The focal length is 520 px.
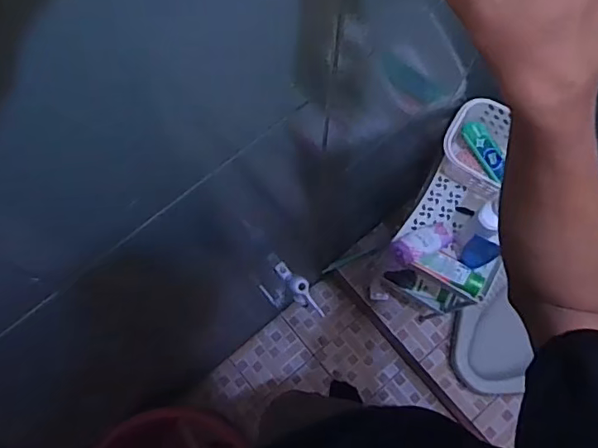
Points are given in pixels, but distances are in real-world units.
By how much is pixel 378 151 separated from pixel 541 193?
1056mm

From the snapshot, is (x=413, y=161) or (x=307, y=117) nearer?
(x=307, y=117)

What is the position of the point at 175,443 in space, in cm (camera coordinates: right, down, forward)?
(-33.9, 60.5, 143.3)

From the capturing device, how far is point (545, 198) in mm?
289

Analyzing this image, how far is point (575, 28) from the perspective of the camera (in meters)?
0.199

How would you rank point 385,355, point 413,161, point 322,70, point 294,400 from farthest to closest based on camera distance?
point 385,355 → point 413,161 → point 294,400 → point 322,70

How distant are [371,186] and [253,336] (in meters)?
0.649

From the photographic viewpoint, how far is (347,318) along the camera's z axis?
65.31 inches

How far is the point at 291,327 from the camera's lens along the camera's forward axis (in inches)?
66.58

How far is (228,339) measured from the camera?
1673mm

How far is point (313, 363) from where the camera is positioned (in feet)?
5.395

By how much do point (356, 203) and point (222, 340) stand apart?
25.06 inches

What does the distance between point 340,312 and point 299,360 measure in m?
0.199

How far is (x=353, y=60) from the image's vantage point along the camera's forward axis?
1.047 m

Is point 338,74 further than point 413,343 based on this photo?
No

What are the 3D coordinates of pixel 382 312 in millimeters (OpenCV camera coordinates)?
(243, 256, 1509)

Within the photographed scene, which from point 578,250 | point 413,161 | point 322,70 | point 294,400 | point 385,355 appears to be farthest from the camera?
point 385,355

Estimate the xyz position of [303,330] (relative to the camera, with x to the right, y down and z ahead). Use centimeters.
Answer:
(1.3, 34.5, 168.5)

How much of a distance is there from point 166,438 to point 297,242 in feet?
2.100

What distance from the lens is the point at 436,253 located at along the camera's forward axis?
1015 millimetres

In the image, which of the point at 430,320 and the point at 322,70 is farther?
the point at 430,320

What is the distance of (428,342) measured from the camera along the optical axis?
4.927 ft

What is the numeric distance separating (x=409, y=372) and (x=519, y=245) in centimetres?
135.5
